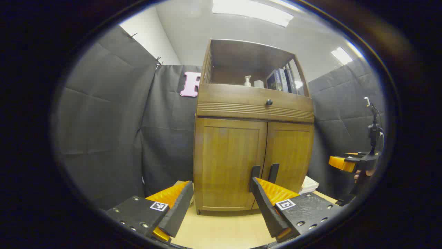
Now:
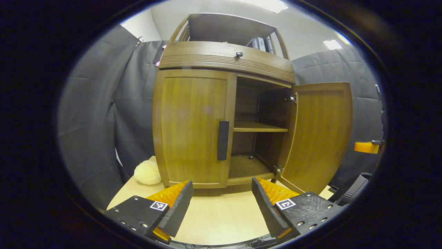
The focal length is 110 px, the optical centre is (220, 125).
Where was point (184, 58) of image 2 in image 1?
[220, 107]
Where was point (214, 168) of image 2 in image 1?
[243, 196]
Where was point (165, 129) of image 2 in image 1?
[205, 170]
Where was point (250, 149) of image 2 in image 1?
hidden
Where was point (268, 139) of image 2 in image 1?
hidden
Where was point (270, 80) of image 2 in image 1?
[292, 124]
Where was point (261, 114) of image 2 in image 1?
hidden
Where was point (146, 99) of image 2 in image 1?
[175, 131]
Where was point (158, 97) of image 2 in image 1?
[199, 143]
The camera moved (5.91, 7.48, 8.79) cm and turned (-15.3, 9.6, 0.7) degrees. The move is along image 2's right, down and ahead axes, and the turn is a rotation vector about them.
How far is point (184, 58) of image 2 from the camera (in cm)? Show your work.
In image 1: (220, 107)
Lens distortion: too large to triangulate
Estimated depth ≈ 31.1 cm
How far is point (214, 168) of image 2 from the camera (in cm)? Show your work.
In image 1: (243, 196)
Lens distortion: too large to triangulate
Estimated depth ≈ 40.3 cm
